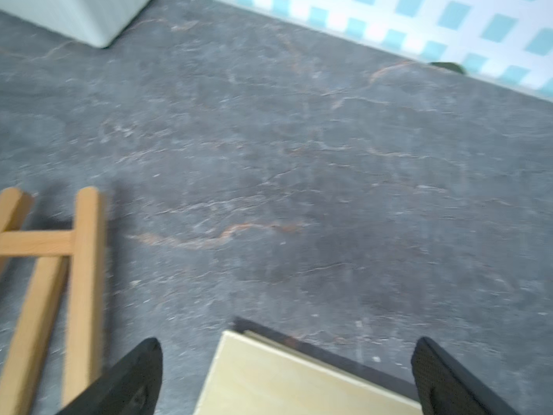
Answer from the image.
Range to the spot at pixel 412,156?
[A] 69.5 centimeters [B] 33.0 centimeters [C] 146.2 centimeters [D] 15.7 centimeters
B

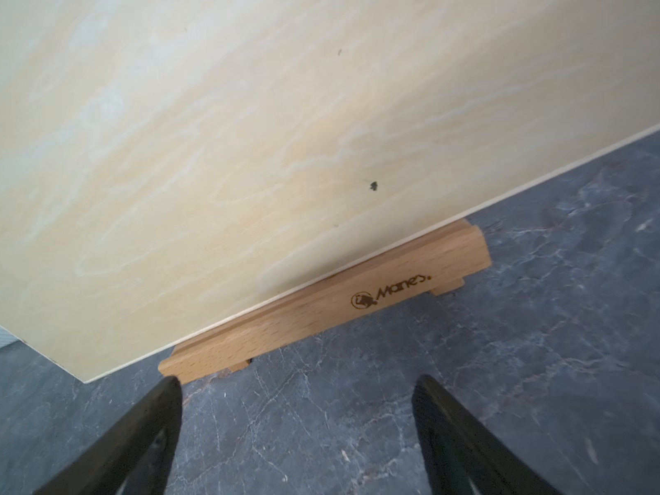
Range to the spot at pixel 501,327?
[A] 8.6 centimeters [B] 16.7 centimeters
B

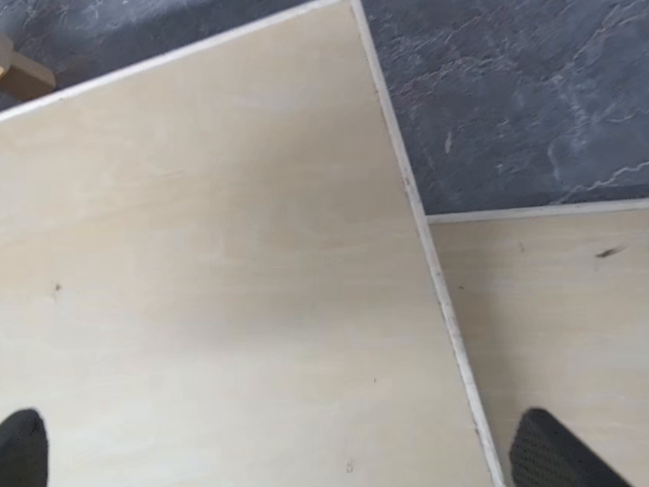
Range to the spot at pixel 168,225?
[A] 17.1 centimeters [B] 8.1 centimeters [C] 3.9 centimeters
A

